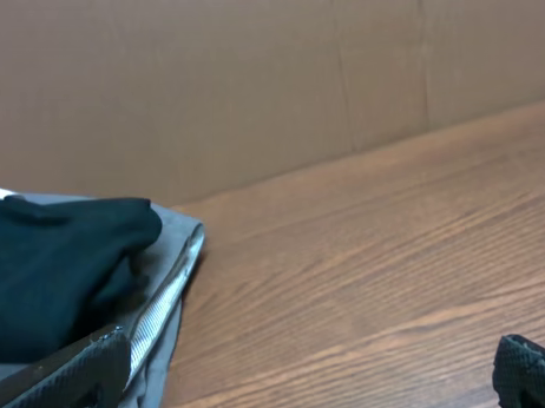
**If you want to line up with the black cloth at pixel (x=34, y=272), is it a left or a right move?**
Left.

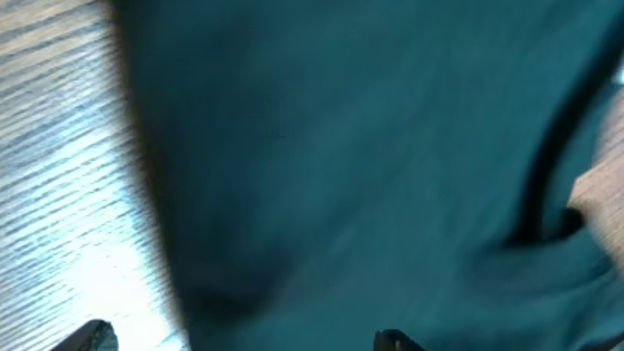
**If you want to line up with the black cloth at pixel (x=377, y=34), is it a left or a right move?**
Right.

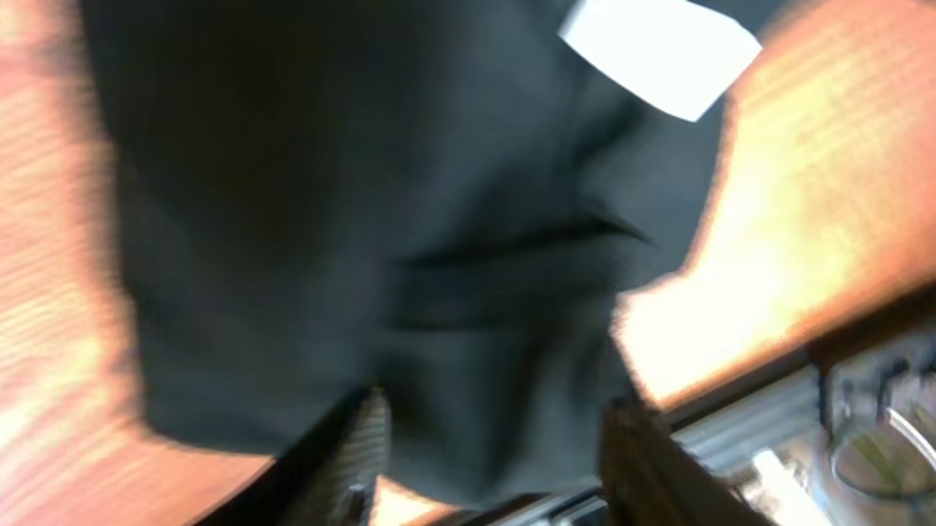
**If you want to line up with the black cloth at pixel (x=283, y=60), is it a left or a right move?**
Left.

